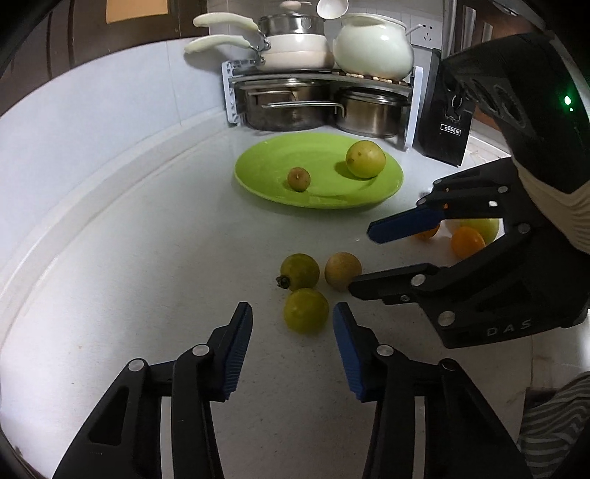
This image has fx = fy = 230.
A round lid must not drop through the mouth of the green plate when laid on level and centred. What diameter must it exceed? about 7.8in
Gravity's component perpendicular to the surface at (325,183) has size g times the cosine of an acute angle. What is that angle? about 1 deg
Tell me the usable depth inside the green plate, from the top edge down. about 0.6in
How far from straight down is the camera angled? about 46 deg
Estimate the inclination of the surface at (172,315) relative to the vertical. about 90 deg
